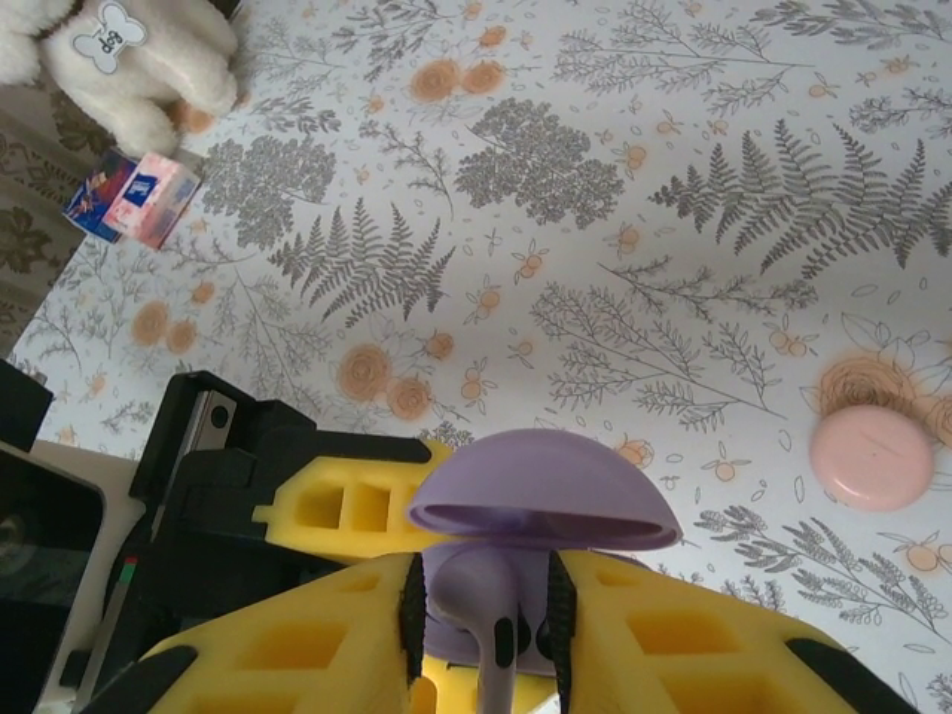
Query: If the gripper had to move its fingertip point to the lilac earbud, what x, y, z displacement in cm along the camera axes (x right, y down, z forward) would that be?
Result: -0.2, 0.3, 0.2
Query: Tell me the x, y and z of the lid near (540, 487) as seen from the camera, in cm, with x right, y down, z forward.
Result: 1.0, 2.1, 9.4
